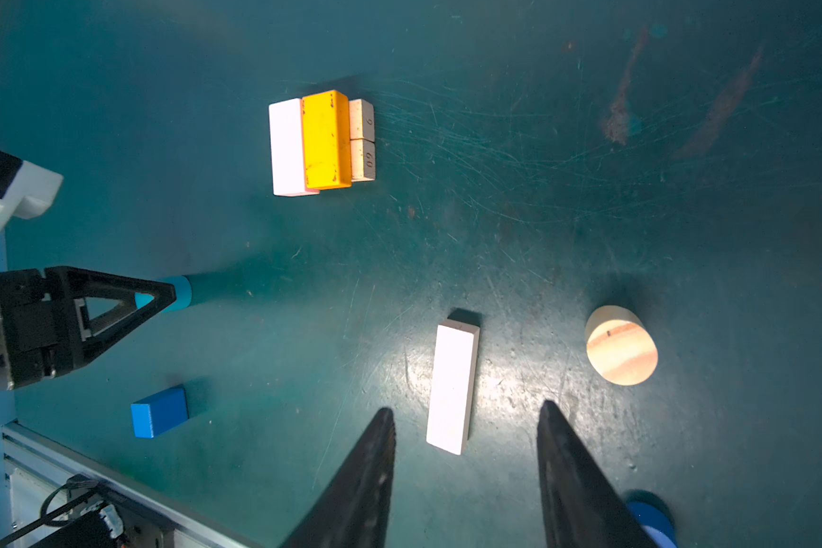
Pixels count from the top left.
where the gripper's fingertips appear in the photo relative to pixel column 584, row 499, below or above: Above.
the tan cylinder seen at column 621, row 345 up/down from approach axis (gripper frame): 0.02 meters down.
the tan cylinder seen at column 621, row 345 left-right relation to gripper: Right.
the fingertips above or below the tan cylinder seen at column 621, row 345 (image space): Below.
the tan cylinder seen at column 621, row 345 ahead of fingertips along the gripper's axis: 0.05 meters.
